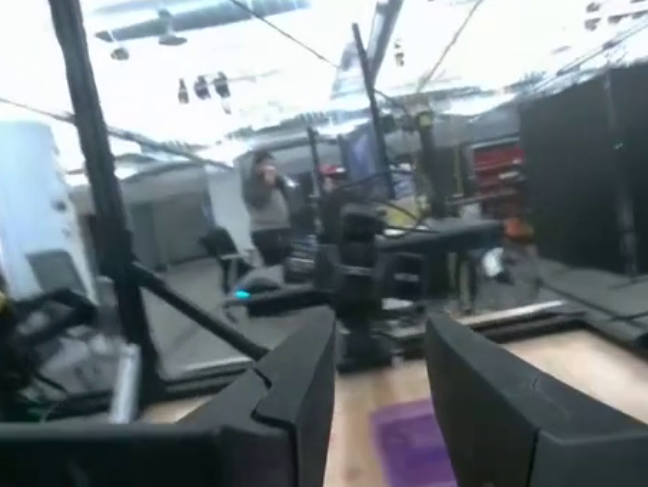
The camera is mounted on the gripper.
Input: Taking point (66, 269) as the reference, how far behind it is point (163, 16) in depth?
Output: 0.70 metres.
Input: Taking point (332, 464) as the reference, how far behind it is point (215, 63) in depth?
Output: 4.19 metres.
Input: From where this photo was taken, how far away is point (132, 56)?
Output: 4.73 metres.
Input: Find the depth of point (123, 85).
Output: 4.78 metres.
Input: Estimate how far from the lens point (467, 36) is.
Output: 4.45 metres.
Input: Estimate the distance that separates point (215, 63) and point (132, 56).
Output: 0.84 metres.
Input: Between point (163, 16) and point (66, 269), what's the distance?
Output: 2.62 metres.
